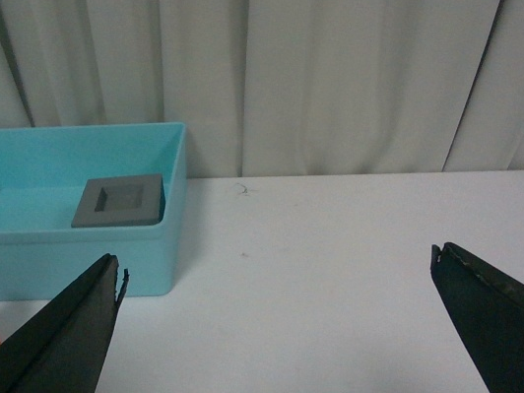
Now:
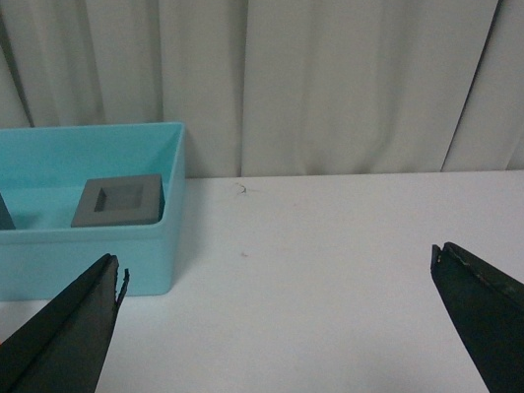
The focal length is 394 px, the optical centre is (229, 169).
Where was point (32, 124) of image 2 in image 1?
[33, 124]
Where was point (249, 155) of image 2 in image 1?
[250, 155]
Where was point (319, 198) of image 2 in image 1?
[320, 198]
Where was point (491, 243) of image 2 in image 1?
[492, 244]
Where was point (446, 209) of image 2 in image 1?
[447, 209]
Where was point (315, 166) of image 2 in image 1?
[316, 167]
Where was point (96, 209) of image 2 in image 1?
[96, 209]
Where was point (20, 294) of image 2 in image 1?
[21, 295]
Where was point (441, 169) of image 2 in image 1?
[443, 169]
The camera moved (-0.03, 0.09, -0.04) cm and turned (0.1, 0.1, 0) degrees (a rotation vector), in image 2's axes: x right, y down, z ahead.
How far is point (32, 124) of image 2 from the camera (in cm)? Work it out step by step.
Same point in image 1: (33, 124)
Lens distortion: small
Without the rotation = (33, 124) rotated by (-0.1, -0.1, 0) degrees = (32, 125)
Parallax in y = 125 - 124 = 1 px, too small to triangulate
Depth ~ 58.8 cm
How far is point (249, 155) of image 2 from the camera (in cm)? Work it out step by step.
Same point in image 1: (250, 155)
Lens distortion: small
Without the rotation = (250, 155) rotated by (-0.1, -0.1, 0) degrees = (249, 156)
Parallax in y = 156 - 155 = 1 px, too small to triangulate
Depth ~ 60.1 cm
